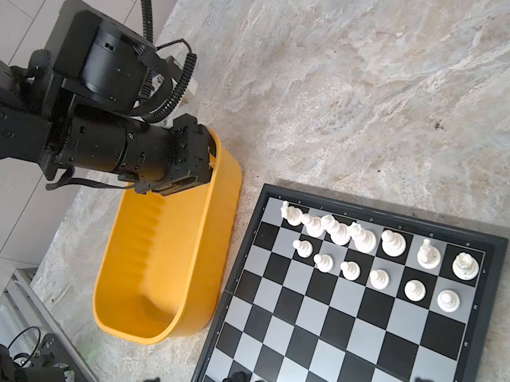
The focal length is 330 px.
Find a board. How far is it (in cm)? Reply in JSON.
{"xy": [336, 342], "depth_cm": 30.3}
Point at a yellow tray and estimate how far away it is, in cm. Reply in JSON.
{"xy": [167, 249], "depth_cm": 47.7}
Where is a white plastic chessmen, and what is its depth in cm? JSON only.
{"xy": [466, 267], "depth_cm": 25.0}
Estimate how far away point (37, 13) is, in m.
0.594
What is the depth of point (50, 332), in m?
0.550
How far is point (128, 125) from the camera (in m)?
0.321
